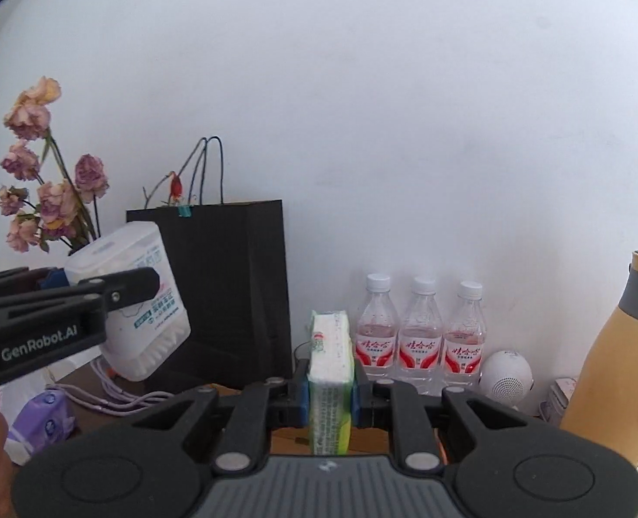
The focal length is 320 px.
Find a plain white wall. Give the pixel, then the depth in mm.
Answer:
(372, 130), 426 mm

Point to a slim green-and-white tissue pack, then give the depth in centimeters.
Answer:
(330,368), 11.5 centimeters

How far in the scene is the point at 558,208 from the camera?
14.31 inches

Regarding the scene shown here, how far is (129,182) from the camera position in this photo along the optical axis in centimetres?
57.3

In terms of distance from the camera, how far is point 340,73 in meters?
0.422

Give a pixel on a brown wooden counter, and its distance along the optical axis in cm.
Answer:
(90,394), 45.5 cm

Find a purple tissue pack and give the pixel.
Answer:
(45, 416)

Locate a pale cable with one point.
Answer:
(123, 396)

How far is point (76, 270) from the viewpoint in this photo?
0.460 feet

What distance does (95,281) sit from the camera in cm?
12.7

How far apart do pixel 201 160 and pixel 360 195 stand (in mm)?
278

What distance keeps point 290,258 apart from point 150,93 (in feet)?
1.468

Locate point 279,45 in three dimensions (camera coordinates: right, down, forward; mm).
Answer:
(-66, -346, 437)

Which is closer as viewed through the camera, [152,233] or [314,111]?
[152,233]

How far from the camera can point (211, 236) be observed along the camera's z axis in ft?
1.339

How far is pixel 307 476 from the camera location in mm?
49

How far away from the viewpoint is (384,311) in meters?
0.428

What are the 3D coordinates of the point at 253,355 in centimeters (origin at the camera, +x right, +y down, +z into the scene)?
(-8.8, 12.7, 41.2)

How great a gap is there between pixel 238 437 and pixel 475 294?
0.397 meters

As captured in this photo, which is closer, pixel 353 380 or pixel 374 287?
pixel 353 380

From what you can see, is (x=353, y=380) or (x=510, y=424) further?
(x=353, y=380)

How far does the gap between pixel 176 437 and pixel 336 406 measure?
0.069 m
